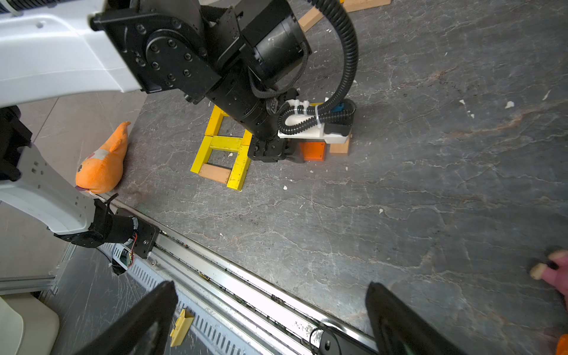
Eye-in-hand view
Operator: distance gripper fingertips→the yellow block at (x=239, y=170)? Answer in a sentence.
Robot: Measured from the fingertips, the yellow block at (x=239, y=170) is 12.9 inches away.
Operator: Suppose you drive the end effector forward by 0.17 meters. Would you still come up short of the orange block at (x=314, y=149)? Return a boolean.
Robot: true
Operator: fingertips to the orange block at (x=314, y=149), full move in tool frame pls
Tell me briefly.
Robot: Shift 2.7 inches right, 1.1 inches down and 10.7 inches forward.
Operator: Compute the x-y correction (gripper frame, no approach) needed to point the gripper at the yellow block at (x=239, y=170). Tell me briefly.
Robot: Shift 2.9 inches left and 3.3 inches down.
